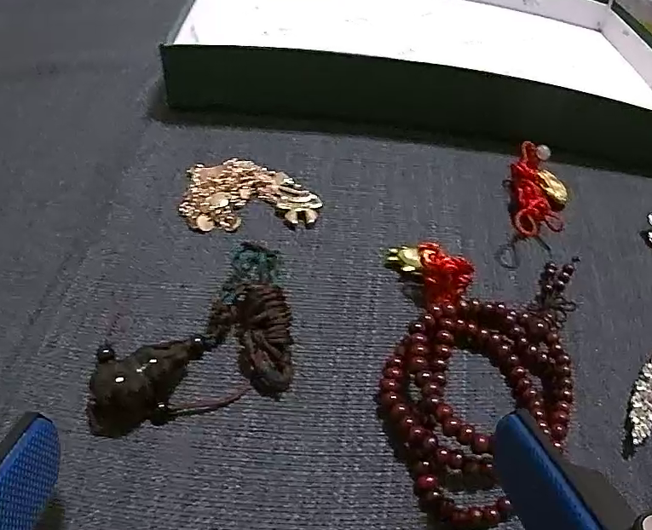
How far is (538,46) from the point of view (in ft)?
1.087

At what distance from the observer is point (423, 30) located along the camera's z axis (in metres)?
0.319

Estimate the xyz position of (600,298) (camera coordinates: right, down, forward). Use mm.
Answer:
(106, 13, 184)

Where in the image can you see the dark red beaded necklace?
(474, 394)

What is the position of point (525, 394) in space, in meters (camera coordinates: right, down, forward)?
(0.062, 0.039, 0.151)

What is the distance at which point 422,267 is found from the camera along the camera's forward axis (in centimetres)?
17.5

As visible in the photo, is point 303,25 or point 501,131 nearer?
point 501,131

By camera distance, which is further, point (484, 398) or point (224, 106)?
point (224, 106)

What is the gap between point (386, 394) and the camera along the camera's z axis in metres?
0.146

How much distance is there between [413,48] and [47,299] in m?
0.248

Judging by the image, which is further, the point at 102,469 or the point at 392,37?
the point at 392,37

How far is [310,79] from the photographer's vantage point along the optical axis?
0.219 m

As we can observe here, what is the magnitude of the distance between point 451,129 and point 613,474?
0.166 m

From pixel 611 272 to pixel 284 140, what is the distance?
0.149 m

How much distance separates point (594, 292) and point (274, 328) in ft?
0.408

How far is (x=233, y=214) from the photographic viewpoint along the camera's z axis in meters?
0.190

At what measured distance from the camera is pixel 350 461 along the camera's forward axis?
0.443ft

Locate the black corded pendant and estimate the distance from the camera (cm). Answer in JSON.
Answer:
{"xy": [193, 357], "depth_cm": 15.0}

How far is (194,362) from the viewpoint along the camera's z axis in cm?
14.9
